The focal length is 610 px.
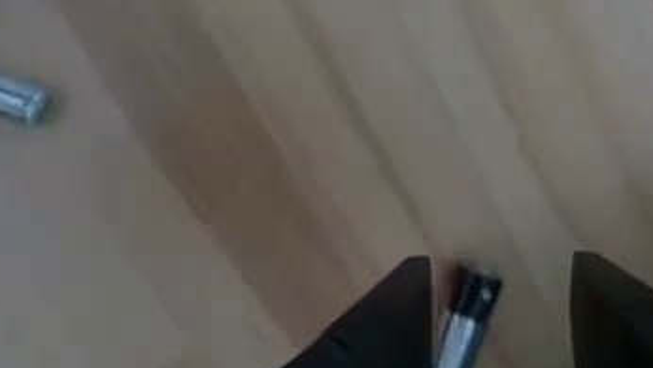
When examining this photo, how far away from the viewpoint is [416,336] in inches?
3.18

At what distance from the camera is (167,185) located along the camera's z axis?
165 mm

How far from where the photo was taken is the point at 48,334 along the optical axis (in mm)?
170

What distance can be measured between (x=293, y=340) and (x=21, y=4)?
0.11 m

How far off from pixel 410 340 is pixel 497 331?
0.369 feet

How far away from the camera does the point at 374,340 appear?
0.07 metres

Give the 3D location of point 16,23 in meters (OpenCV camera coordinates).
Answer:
(-0.072, -0.038, 0.156)

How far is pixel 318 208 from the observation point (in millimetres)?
168

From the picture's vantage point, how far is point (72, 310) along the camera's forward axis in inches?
6.67

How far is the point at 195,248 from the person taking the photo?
16.9cm

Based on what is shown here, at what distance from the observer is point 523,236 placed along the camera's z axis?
0.569 feet

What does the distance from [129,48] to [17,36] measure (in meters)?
0.02

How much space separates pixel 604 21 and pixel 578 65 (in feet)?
0.05

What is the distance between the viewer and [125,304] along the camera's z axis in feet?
0.56

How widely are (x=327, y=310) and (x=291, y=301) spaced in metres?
0.01

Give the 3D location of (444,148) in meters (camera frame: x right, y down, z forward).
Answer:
(0.033, -0.010, 0.168)

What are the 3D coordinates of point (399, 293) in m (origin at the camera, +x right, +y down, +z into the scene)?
(0.011, 0.016, 0.088)
